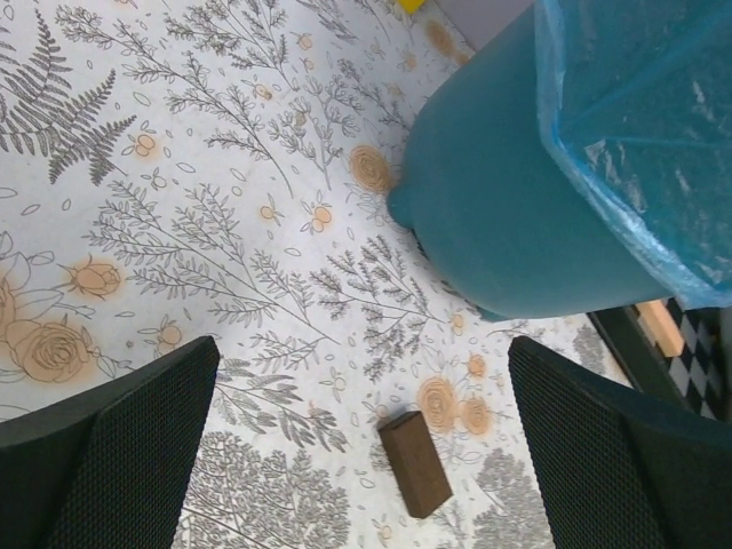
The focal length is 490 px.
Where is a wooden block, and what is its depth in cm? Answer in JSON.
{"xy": [404, 434], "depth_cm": 31.2}
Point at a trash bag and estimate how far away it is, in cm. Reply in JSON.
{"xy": [698, 88], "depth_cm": 19.3}
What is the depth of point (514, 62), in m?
0.258
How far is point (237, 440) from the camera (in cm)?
25.9
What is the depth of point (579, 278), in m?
0.292
